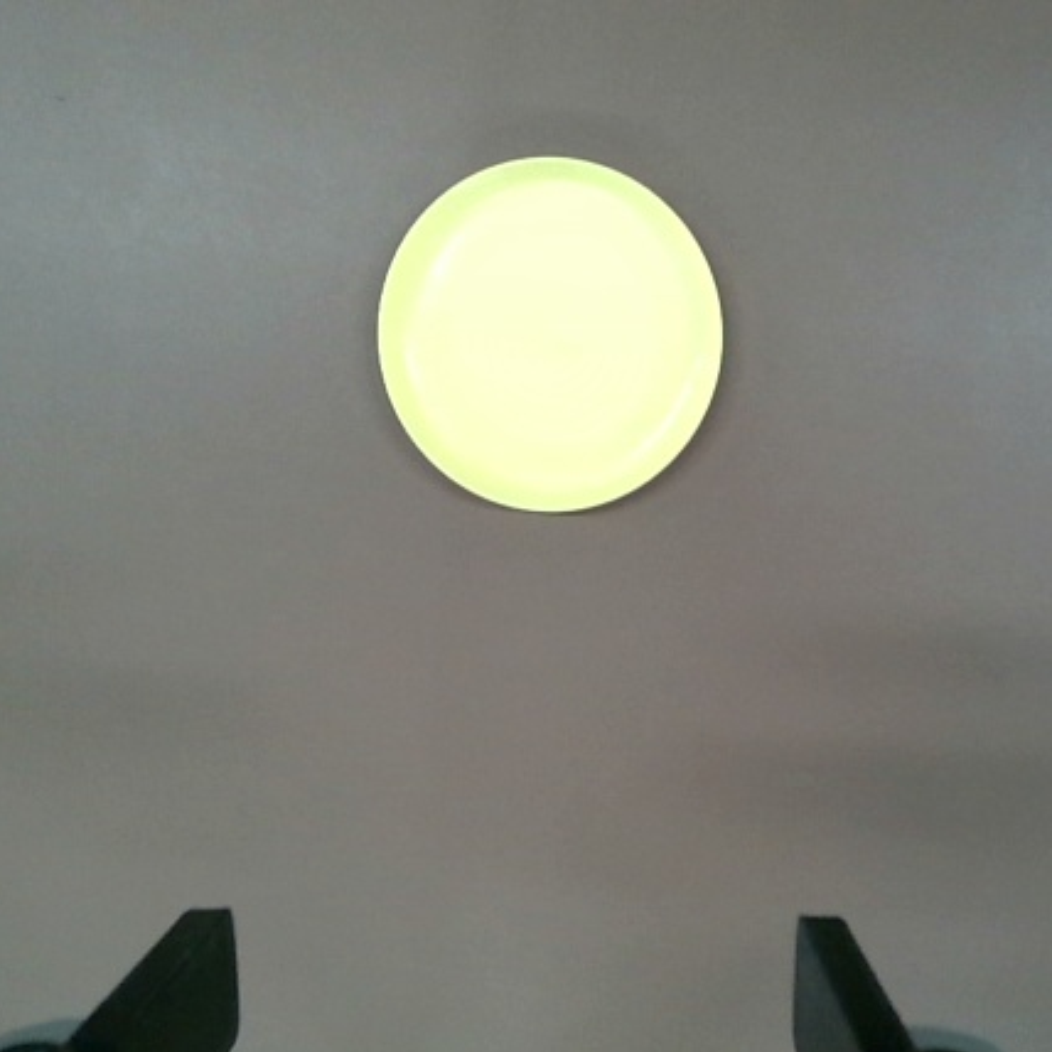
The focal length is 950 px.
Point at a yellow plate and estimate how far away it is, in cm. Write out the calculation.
Pixel: (551, 335)
Endpoints: (550, 158), (550, 512)
Span in the image = 512 - 158 = 354 px
Real span ≈ 18.7 cm
Distance from the camera = focal length × real span / span in the image = 950 × 18.7 / 354 = 50.2 cm
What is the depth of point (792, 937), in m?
0.604
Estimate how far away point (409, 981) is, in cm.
61.9
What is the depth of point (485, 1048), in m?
0.628
